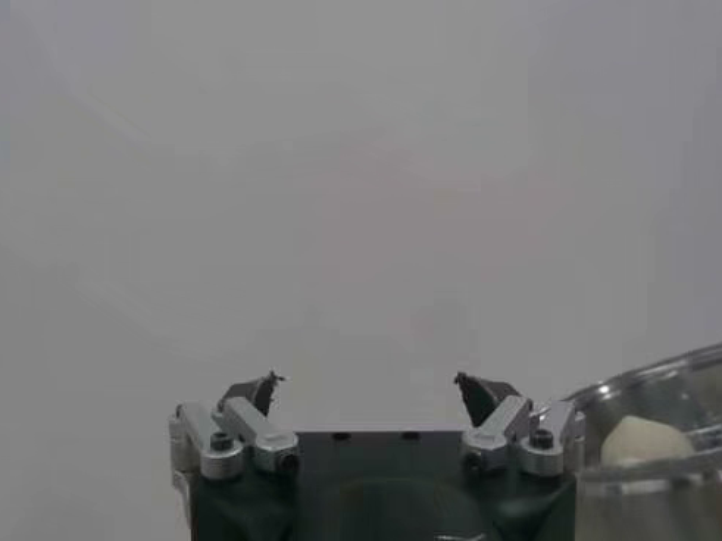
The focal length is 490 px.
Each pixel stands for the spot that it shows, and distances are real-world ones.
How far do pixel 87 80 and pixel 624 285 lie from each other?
2.187 feet

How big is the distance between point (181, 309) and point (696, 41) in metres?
0.69

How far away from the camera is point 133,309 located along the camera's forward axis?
1.755 ft

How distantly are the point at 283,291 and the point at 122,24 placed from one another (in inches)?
13.68

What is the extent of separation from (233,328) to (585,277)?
421mm

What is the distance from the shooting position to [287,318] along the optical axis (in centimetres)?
55.4

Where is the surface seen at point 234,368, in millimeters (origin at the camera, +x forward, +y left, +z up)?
(545, 145, -111)

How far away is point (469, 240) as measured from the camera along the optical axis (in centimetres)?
57.6

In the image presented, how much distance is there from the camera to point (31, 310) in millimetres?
523

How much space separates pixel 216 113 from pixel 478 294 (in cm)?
36.7

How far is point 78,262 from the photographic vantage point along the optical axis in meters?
0.53

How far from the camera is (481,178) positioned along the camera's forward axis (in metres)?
0.58

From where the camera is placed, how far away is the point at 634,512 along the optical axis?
275mm

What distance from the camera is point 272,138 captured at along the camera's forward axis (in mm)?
554

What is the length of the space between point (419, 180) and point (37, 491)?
1.835 ft

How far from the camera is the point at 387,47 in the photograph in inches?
22.23

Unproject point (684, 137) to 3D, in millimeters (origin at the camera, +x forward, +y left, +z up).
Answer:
(600, -389, 160)

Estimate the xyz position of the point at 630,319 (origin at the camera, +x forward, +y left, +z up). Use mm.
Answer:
(597, -324, -60)
